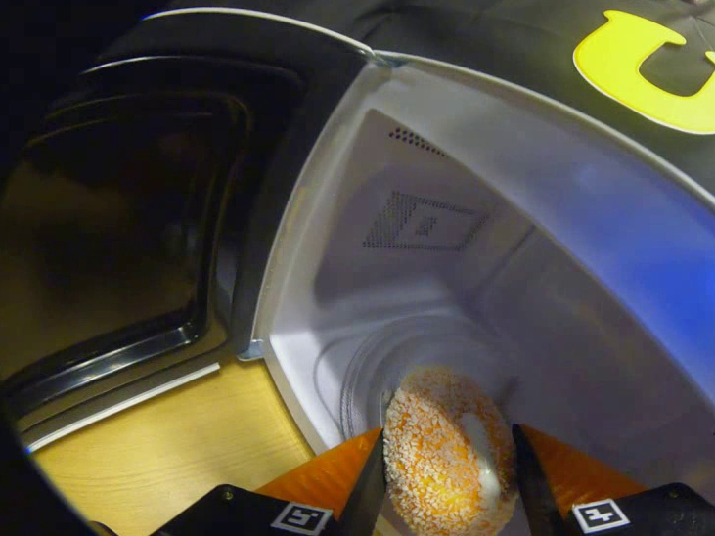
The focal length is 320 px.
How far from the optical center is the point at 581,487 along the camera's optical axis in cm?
5.6

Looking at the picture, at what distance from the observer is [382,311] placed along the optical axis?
25.6 centimetres

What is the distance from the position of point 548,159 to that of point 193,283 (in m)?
0.173

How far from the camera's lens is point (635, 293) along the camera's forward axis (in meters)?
0.047

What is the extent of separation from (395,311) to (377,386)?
0.263 feet

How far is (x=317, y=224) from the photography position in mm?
164

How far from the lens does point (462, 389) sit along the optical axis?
0.125 metres

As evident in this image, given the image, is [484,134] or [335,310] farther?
[335,310]

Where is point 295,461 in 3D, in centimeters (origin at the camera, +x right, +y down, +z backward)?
(-5.5, 14.7, -18.1)

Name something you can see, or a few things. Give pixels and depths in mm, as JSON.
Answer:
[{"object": "white microwave", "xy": [603, 266], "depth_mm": 54}, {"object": "crumb-coated doughnut", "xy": [447, 457], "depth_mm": 96}, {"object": "round turntable", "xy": [354, 374], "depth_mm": 212}]

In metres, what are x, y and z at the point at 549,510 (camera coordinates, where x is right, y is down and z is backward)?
(0.049, 0.079, -0.051)

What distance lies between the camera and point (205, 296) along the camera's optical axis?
16.8 centimetres

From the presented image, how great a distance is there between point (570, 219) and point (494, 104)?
47 mm

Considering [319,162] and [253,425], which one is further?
[253,425]

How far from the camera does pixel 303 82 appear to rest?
107 mm

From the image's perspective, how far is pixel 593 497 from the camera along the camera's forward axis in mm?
48

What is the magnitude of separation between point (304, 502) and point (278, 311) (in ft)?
0.459

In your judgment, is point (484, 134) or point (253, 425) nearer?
point (484, 134)
